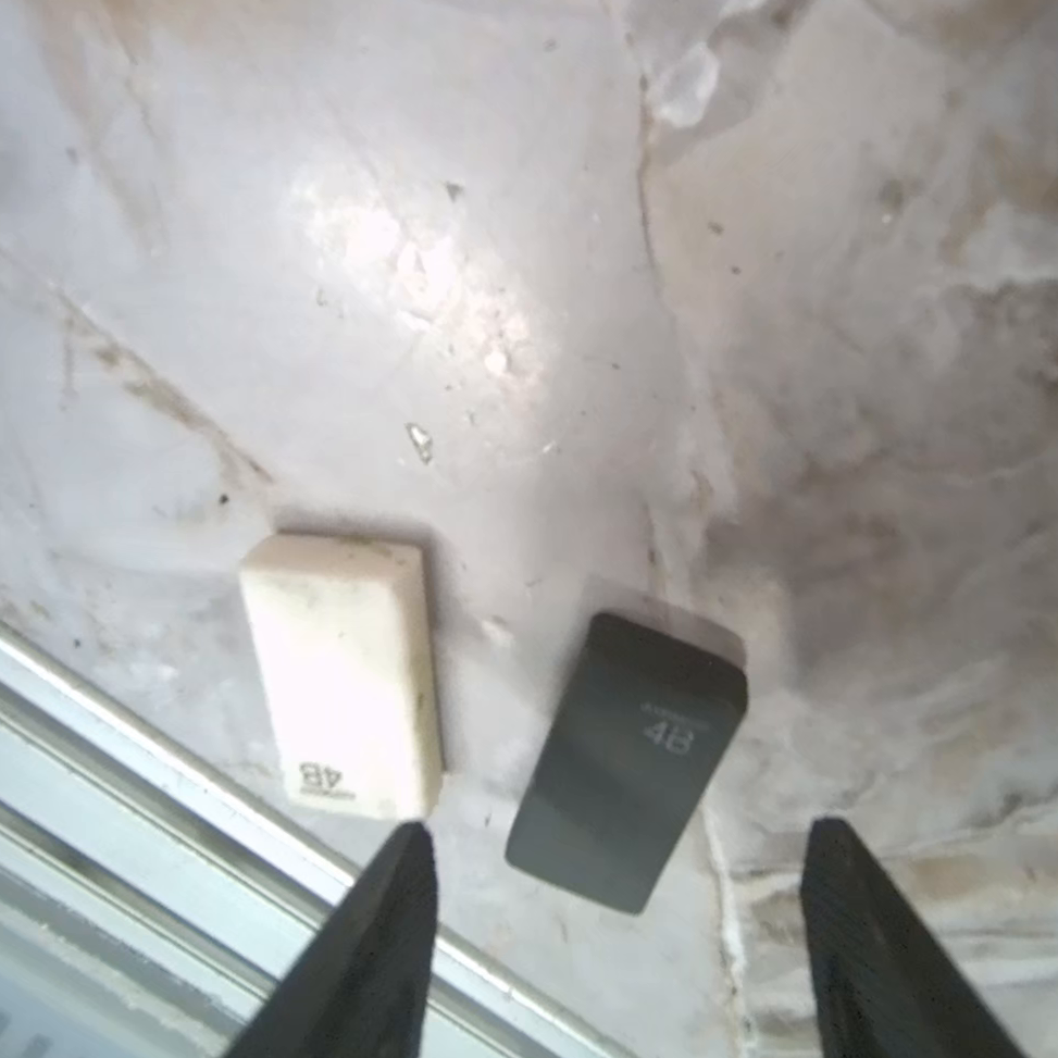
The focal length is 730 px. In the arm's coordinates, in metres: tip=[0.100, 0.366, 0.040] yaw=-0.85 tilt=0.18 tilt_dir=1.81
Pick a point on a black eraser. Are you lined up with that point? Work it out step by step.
Black eraser: pixel (656, 699)
Where the gripper would land: (644, 769)
Error right in the image ≈ 0.001 m
Error up in the image ≈ 0.012 m
Image right, in the arm's axes = (cos(yaw), sin(yaw)) = (cos(-0.85), sin(-0.85)) = (0.660, -0.751)
Image up, in the arm's axes = (-sin(yaw), cos(yaw)) = (0.751, 0.660)
Move = error right × image right + error up × image up = 0.001 × (0.660, -0.751) + 0.012 × (0.751, 0.660) = (0.010, 0.007) m
Goal = tip + move = (0.100, 0.366) + (0.010, 0.007) = (0.110, 0.373) m
Distance to move = √(0.010² + 0.007²) = 0.012 m
Lined up (within 0.02 m)? 0.012 < 0.02, so yes
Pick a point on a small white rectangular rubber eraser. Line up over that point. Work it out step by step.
Small white rectangular rubber eraser: pixel (337, 604)
Where the gripper would land: (644, 769)
Error right in the image ≈ -0.044 m
Error up in the image ≈ 0.024 m
Image right, in the arm's axes = (cos(yaw), sin(yaw)) = (cos(-0.85), sin(-0.85)) = (0.660, -0.751)
Image up, in the arm's axes = (-sin(yaw), cos(yaw)) = (0.751, 0.660)
Move = error right × image right + error up × image up = -0.044 × (0.660, -0.751) + 0.024 × (0.751, 0.660) = (-0.011, 0.049) m
Goal = tip + move = (0.100, 0.366) + (-0.011, 0.049) = (0.089, 0.415) m
Distance to move = √((-0.011)² + 0.049²) = 0.050 m
Lined up before the move (within 0.02 m)? 0.050 ≥ 0.02, so no
